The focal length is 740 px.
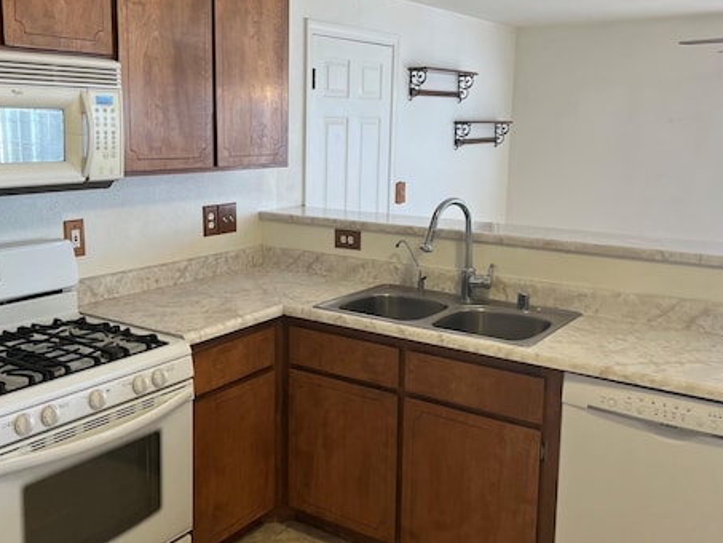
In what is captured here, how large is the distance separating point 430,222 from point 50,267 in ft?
4.49

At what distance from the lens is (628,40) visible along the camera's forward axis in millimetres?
5002

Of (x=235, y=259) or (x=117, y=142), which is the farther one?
(x=235, y=259)

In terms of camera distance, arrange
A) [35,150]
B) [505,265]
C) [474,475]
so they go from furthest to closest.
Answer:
[505,265] > [474,475] > [35,150]

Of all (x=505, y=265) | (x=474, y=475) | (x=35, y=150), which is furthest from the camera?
(x=505, y=265)

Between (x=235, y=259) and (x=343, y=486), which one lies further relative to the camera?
(x=235, y=259)

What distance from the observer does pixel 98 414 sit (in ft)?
6.06

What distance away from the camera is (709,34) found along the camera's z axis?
473 cm

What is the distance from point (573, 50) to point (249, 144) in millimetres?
3282

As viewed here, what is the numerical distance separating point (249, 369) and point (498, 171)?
348 cm

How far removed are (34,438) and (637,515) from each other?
1.57 metres

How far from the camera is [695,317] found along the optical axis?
239 cm

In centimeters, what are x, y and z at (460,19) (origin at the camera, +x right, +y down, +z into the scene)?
(63, -160, 466)

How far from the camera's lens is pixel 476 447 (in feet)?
7.55

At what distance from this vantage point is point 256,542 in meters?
2.70

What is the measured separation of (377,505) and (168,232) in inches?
50.1

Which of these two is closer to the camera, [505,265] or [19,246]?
[19,246]

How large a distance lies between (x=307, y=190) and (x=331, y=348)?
1.21 meters

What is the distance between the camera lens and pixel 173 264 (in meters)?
2.85

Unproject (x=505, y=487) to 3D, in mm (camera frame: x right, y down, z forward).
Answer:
(426, 644, 2269)

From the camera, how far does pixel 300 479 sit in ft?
8.87

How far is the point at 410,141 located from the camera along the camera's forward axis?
171 inches

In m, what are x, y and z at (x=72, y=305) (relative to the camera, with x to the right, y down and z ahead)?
(-0.95, 0.11, 2.37)
